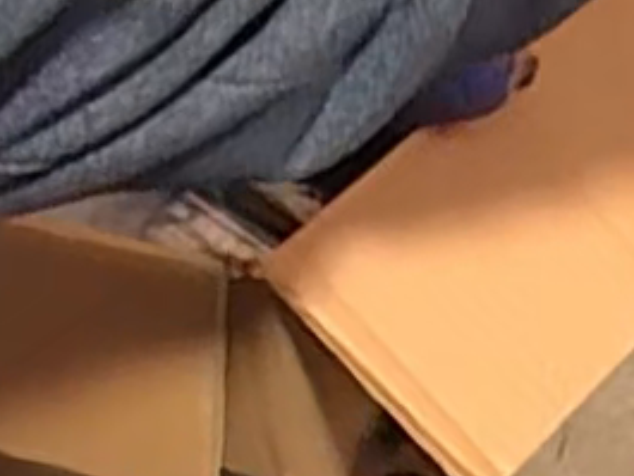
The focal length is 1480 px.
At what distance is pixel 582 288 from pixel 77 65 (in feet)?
1.215

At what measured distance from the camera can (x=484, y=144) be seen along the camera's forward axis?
2.086ft

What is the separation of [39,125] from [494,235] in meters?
0.343

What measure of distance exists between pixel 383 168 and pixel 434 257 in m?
0.043

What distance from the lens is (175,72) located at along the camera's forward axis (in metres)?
0.320

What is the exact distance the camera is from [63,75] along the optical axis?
0.310m

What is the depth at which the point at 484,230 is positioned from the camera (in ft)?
2.076

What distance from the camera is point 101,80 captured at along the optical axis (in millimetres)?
315

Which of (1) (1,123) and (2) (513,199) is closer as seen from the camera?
(1) (1,123)

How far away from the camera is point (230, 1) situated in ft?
1.022

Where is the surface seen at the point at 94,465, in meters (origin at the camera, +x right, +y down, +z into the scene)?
(-0.095, 0.098, 0.645)

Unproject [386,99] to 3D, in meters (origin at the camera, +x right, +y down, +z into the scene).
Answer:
(0.017, -0.033, 0.352)

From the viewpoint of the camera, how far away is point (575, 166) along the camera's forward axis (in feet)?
2.126

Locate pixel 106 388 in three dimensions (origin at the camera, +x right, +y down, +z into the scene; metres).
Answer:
(-0.088, 0.063, 0.629)

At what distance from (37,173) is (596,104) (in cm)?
37.7

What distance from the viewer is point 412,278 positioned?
62.2cm

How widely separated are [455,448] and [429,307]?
6.2 centimetres

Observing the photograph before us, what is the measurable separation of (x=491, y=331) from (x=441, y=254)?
0.039 metres

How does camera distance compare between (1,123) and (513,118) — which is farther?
(513,118)

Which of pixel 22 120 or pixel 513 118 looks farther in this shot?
pixel 513 118

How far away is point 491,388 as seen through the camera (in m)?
0.624
